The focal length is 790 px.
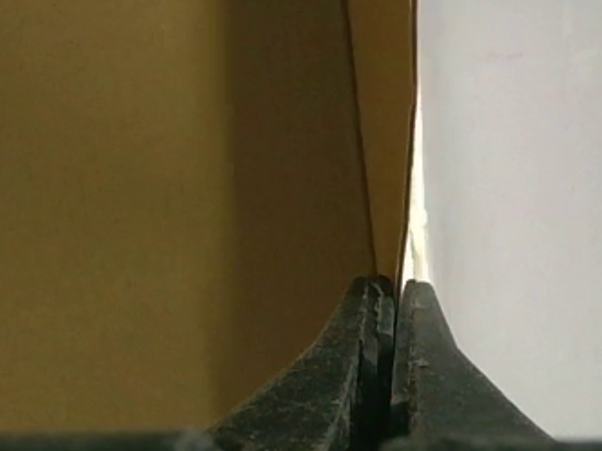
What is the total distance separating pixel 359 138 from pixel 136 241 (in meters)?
0.07

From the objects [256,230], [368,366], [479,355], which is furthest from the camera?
[479,355]

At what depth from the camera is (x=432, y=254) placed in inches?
22.44

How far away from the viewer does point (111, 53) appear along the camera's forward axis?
0.22 meters

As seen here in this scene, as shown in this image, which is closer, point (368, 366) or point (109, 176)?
point (368, 366)

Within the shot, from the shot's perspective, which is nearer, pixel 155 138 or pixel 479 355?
pixel 155 138

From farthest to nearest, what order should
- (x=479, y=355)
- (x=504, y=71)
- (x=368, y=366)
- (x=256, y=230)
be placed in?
(x=479, y=355) → (x=504, y=71) → (x=256, y=230) → (x=368, y=366)

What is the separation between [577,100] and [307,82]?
331mm

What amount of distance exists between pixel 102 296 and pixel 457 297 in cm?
37.9

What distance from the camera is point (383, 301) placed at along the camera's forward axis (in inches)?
5.00

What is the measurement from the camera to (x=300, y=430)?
7.9 cm

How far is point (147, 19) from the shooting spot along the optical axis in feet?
0.70

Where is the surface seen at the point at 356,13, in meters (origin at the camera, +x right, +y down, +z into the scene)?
(0.015, -0.055, 0.202)

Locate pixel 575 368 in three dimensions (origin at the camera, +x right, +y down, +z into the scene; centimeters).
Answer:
(18.7, 9.8, 51.6)

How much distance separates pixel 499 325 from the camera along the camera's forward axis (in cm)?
54.6

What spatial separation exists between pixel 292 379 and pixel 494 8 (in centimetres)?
46.2

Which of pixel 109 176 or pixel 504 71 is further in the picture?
pixel 504 71

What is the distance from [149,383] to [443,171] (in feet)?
1.21

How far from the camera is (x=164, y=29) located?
214mm

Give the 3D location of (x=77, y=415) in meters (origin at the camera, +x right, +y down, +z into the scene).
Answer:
(-0.060, 0.052, 0.228)

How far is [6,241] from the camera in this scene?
229 mm

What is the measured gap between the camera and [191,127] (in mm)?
215

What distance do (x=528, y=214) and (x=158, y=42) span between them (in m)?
0.36
